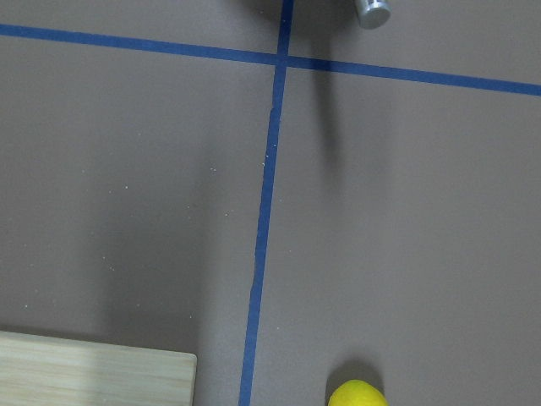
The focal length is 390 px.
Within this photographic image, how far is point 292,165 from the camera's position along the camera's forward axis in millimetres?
353

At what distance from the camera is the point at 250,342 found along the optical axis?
1.138 feet

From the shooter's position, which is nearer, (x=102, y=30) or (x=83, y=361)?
(x=83, y=361)

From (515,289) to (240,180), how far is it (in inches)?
10.56

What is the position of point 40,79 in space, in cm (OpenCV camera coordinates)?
(-20.8, -11.0, 35.0)

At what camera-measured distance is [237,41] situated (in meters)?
0.355

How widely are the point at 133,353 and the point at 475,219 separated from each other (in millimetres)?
325

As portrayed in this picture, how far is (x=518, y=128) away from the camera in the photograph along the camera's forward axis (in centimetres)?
35.9

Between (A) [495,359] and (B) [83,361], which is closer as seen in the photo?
(B) [83,361]

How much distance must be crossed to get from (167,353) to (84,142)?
7.87 inches

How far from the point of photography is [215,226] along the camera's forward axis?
350 mm

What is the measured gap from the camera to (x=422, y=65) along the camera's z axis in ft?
1.177

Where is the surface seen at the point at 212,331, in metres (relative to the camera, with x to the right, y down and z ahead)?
(-0.052, 0.115, 0.346)

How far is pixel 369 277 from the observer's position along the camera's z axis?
351 mm

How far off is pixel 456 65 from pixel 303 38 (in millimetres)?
143

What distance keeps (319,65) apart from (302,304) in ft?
0.712

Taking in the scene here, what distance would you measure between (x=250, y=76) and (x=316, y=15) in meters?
0.083

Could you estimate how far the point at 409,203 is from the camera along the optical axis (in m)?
0.354

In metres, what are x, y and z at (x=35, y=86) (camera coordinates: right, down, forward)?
(-0.212, -0.103, 0.349)

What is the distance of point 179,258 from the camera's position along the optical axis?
0.348m
